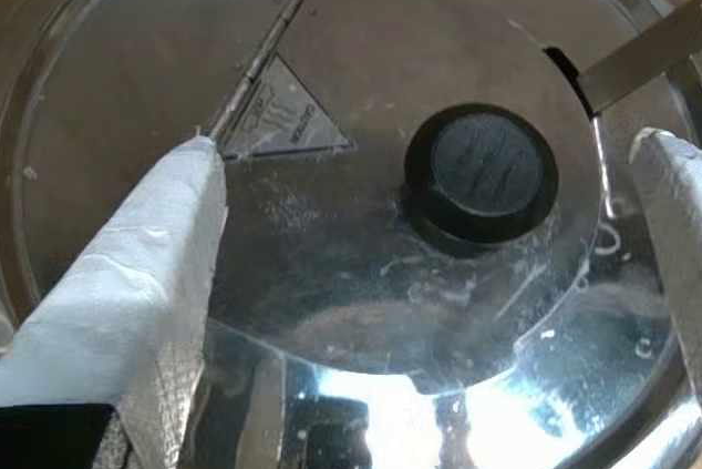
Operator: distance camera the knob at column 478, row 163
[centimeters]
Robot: 19.7cm
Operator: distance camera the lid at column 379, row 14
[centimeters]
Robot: 24.1cm
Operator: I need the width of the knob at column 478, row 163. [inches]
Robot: 1.7in
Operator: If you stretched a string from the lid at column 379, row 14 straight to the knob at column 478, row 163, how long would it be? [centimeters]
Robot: 7.3cm
